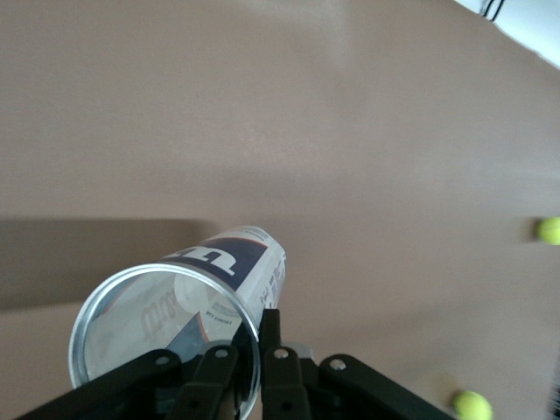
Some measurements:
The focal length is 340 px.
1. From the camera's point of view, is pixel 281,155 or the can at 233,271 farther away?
Pixel 281,155
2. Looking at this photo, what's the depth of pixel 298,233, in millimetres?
~435 millimetres
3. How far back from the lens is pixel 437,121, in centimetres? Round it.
~55 centimetres
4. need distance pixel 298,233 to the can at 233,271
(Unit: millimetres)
~289 millimetres
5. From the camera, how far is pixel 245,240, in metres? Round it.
~0.20 metres
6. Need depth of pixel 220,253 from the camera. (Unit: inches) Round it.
~6 inches
